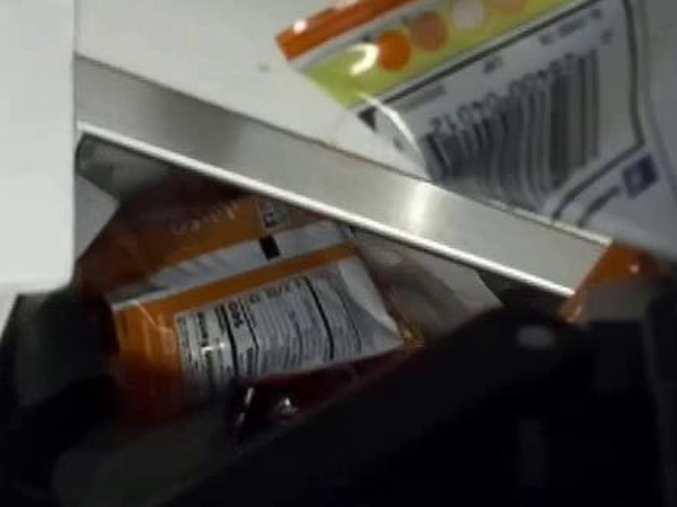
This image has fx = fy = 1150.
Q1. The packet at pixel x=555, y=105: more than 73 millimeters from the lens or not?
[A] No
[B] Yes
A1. [B] Yes

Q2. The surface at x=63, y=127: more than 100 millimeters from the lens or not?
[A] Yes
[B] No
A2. [A] Yes

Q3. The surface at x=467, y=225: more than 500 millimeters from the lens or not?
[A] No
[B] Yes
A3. [A] No

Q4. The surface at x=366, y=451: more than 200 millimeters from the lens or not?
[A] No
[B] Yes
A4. [A] No

